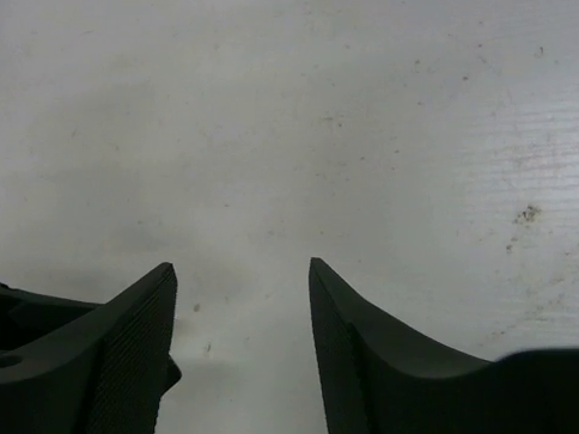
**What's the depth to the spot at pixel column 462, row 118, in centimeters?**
24.5 centimeters

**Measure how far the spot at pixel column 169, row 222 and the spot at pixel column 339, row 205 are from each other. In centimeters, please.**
12.4 centimeters

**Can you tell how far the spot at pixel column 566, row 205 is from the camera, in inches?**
8.7 inches

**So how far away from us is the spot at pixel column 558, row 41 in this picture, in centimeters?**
23.0 centimeters

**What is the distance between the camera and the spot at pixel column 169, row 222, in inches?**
12.7 inches

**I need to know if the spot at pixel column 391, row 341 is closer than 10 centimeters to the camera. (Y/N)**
Y

